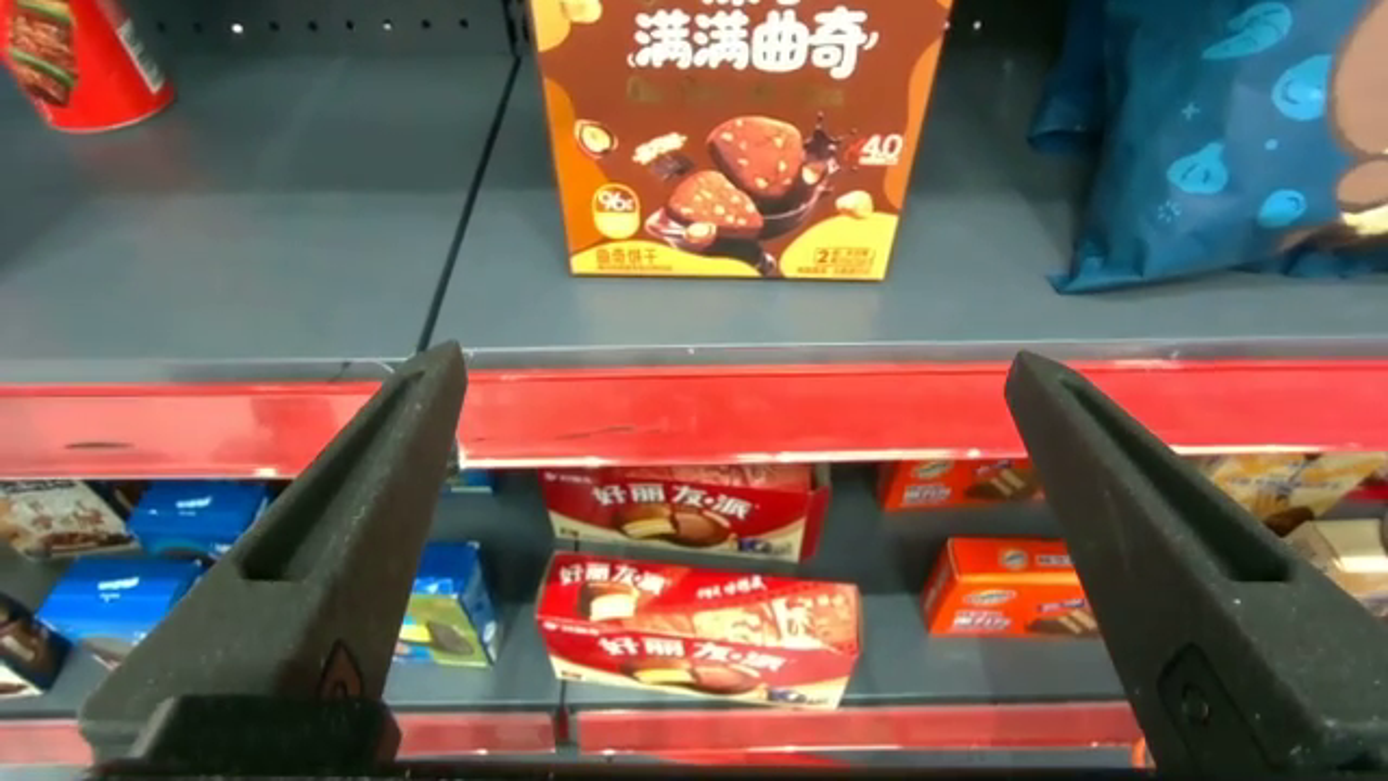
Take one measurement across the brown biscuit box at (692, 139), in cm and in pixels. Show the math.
Actual span ≈ 13.2 cm
Edge pixels: (551, 139), (918, 139)
Span in the image = 918 - 551 = 367 px
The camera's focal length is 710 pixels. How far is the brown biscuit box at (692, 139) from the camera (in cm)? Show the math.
Distance from the camera = focal length * actual span / span in the image = 710 * 13.2 / 367 = 25.5 cm
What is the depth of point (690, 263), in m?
0.298
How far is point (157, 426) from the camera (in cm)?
27.9
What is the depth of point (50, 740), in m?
0.570
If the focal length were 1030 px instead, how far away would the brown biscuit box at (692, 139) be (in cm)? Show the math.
Distance from the camera = focal length * actual span / span in the image = 1030 * 13.2 / 367 = 37.0 cm
